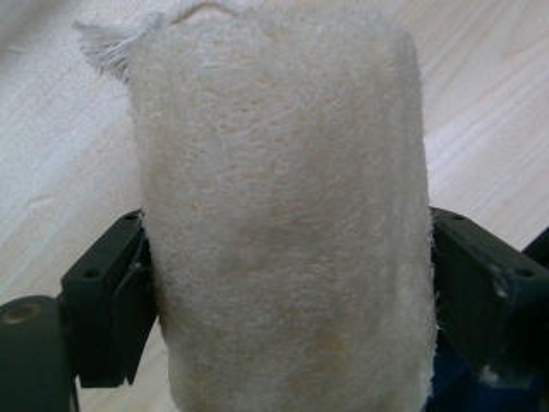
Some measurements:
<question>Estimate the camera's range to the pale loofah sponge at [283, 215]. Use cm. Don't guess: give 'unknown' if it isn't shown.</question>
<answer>Approx. 6.4 cm.</answer>
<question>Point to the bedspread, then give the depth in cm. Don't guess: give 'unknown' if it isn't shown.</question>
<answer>unknown</answer>
